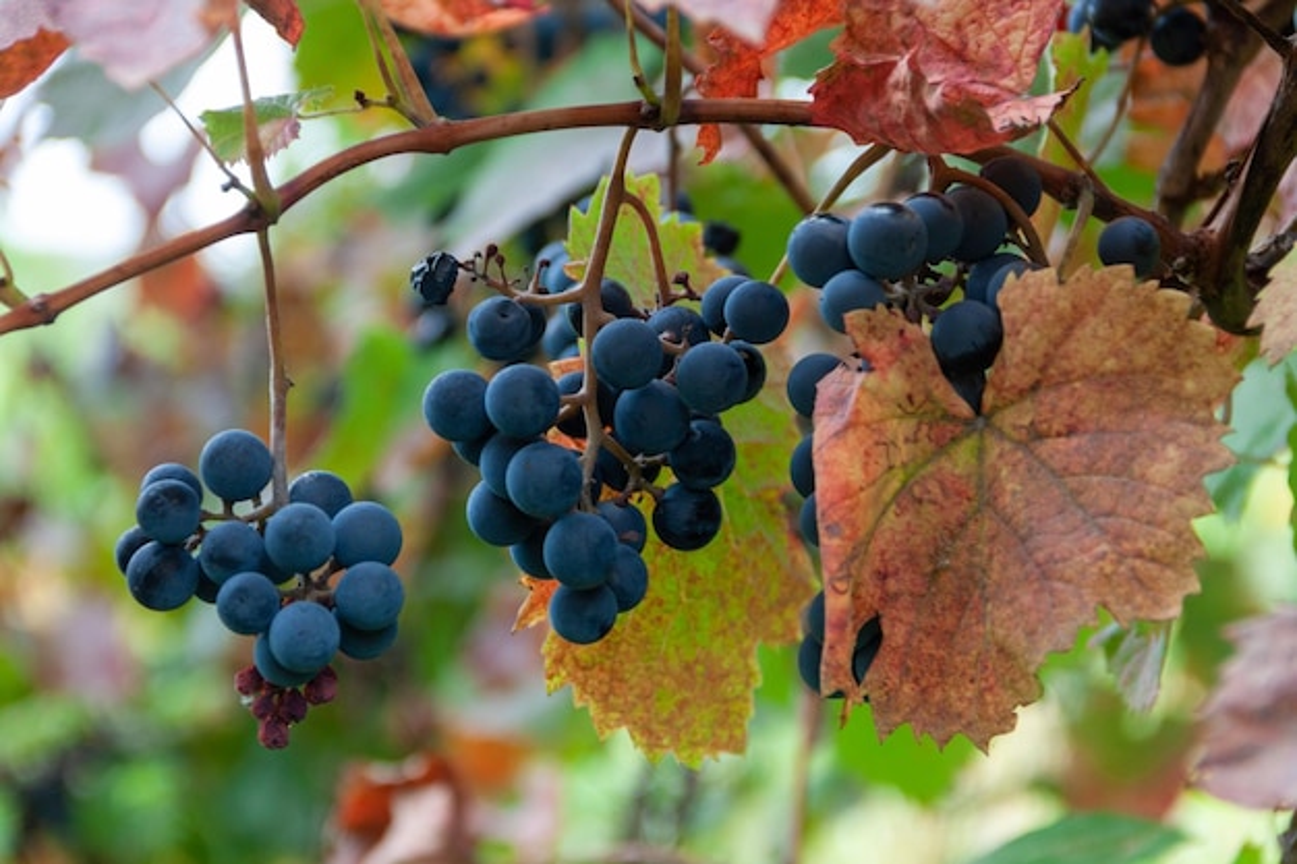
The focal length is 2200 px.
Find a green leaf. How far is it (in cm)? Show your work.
Position in the image: (703, 612)
Opposite edges: (637, 744), (794, 425)
Size in the image = sqrt((794 - 637)^2 + (744 - 425)^2) = 356 px
Actual size: about 8.5 cm
Distance = focal length * actual size / size in the image = 2200 * 8.5 / 356 = 52.5 cm
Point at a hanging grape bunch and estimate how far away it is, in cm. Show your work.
Position in the image: (933, 289)
Opposite edges: (800, 670), (1007, 160)
Size in the image = sqrt((1007 - 800)^2 + (670 - 160)^2) = 550 px
Actual size: about 11.3 cm
Distance = focal length * actual size / size in the image = 2200 * 11.3 / 550 = 45.2 cm
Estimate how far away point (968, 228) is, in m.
0.456
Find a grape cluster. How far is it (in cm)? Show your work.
Position in the image: (599, 427)
Opposite edges: (533, 577), (686, 286)
Size in the image = sqrt((686 - 533)^2 + (577 - 286)^2) = 329 px
Actual size: about 6.8 cm
Distance = focal length * actual size / size in the image = 2200 * 6.8 / 329 = 45.5 cm
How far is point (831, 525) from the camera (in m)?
0.427
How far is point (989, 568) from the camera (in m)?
0.441
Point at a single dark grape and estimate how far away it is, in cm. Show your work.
Position in the image: (966, 336)
Opposite edges: (943, 371), (987, 305)
Size in the image = sqrt((987 - 943)^2 + (371 - 305)^2) = 79 px
Actual size: about 1.6 cm
Distance = focal length * actual size / size in the image = 2200 * 1.6 / 79 = 44.6 cm
